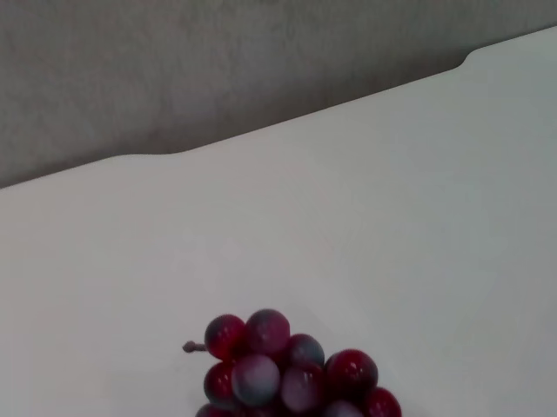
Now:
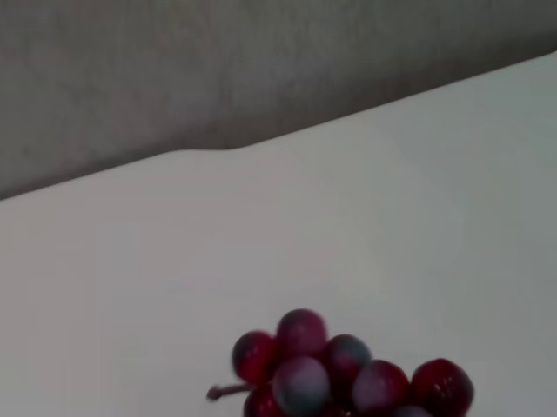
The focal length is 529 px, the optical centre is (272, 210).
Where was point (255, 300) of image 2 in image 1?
[196, 287]
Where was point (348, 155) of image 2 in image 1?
[279, 158]
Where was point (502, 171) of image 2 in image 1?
[410, 172]
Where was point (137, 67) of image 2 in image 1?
[83, 78]
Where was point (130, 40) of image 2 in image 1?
[75, 53]
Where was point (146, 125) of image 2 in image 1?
[91, 131]
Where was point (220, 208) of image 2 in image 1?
[163, 207]
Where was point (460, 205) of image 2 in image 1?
[374, 201]
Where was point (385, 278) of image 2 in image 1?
[311, 264]
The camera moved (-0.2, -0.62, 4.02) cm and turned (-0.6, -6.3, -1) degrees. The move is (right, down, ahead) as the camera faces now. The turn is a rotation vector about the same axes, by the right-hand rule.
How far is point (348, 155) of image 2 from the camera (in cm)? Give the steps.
In image 1: (279, 158)
Lens distortion: small
Corrected for the turn = (279, 158) rotated by (0.6, 6.3, 1) degrees = (339, 153)
Shift in x = 339 - 348 = -9 px, too small to triangulate
Depth by eye ≈ 37.0 cm
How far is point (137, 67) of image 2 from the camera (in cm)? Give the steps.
In image 1: (83, 78)
Lens distortion: small
Corrected for the turn = (83, 78) rotated by (0.6, 6.3, 1) degrees = (148, 74)
Shift in x = 148 - 137 = 11 px
Pixels from centre = 148 - 272 = -124 px
Depth = (focal length * move right - pixels from centre * move ahead) / shift = (529 * (-0.2) - (-124) * 4.02) / 11 = (-105.8 - (-498.48)) / 11 = 392.68 / 11 = 35.7 cm
